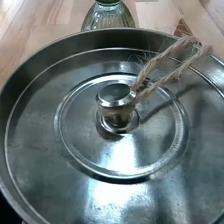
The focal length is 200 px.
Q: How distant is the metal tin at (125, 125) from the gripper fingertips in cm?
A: About 2.1 centimeters.
